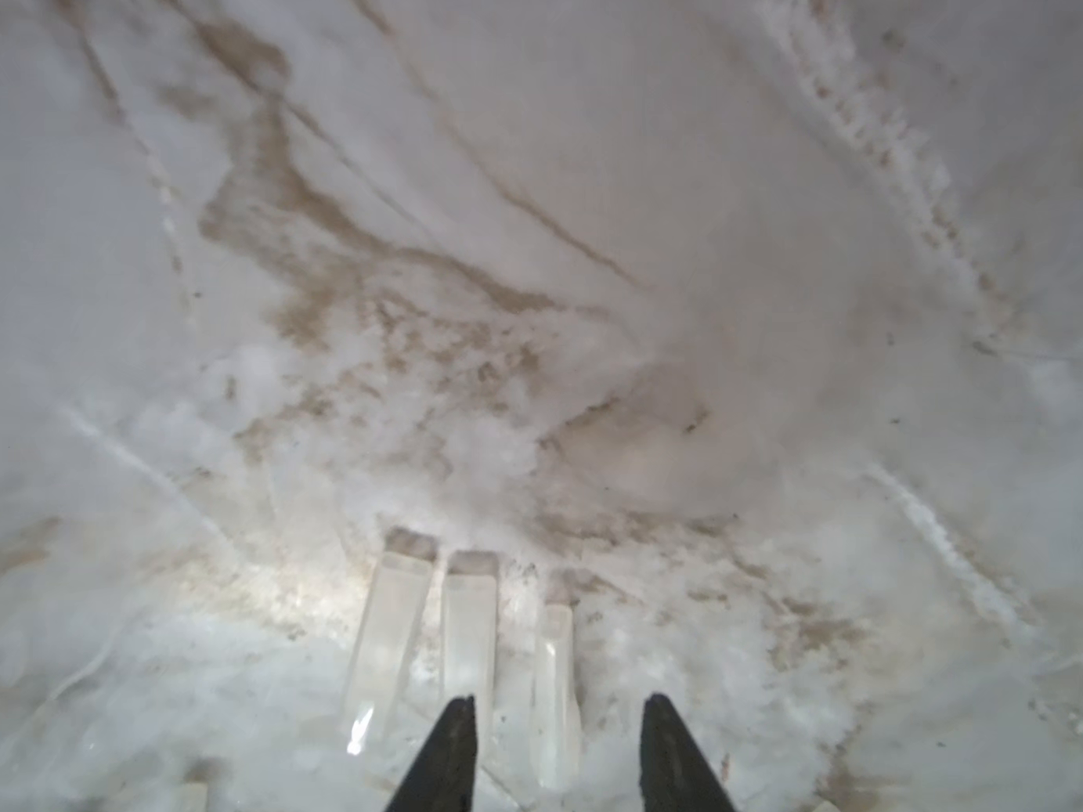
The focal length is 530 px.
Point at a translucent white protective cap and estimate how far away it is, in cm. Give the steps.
Position in the image: (402, 575)
Opposite edges: (357, 637), (412, 652)
Size in the image = sqrt((412 - 357)^2 + (652 - 637)^2) = 57 px
Real size ≈ 1.3 cm
Depth = focal length * real size / size in the image = 530 * 1.3 / 57 = 12.1 cm
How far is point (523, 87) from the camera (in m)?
0.085
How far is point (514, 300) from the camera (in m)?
0.097
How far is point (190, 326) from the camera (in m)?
0.095
